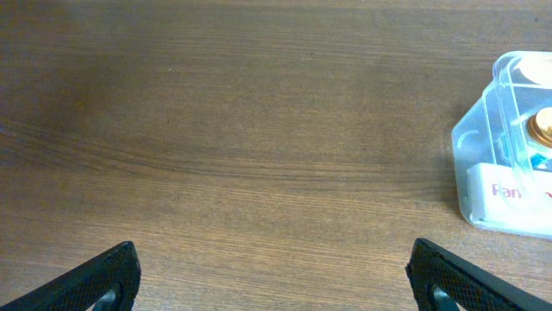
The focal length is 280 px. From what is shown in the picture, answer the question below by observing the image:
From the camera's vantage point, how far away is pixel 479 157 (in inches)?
10.43

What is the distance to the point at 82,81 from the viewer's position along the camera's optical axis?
38.4cm

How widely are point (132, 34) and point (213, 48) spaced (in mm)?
134

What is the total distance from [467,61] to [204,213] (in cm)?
37.2

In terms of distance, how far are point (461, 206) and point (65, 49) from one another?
55.9 cm

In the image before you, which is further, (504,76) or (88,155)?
(88,155)

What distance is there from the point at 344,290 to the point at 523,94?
23.7 cm

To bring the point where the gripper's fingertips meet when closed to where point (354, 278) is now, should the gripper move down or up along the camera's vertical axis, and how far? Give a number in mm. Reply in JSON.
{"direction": "down", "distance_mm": 79}

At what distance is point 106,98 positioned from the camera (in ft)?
1.21

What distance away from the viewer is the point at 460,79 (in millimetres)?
343

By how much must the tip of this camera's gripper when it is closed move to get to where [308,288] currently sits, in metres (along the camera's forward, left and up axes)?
(0.162, -0.030, -0.087)

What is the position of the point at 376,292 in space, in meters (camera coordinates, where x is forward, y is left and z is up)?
(0.252, -0.091, -0.123)

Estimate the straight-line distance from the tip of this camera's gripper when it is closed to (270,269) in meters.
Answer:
0.19

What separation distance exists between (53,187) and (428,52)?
48.9cm

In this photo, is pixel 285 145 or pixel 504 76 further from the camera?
pixel 285 145

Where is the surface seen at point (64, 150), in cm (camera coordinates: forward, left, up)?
(33.8, 25.9, 0.7)

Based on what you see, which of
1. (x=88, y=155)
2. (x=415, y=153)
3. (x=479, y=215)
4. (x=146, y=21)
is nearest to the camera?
(x=479, y=215)

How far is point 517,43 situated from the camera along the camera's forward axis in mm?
361

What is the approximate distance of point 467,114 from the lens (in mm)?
280

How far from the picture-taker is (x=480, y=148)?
26.4 centimetres

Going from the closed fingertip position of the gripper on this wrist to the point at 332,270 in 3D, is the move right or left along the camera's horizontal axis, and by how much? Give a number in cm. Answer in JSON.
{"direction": "right", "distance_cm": 5.3}

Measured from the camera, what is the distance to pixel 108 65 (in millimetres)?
394

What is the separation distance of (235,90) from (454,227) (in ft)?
0.94

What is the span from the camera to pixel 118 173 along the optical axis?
320mm

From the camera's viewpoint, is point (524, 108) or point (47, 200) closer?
point (524, 108)

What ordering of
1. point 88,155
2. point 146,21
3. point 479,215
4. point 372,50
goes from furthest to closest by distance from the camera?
point 146,21
point 372,50
point 88,155
point 479,215

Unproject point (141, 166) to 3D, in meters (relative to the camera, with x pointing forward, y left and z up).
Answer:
(0.322, 0.156, -0.011)
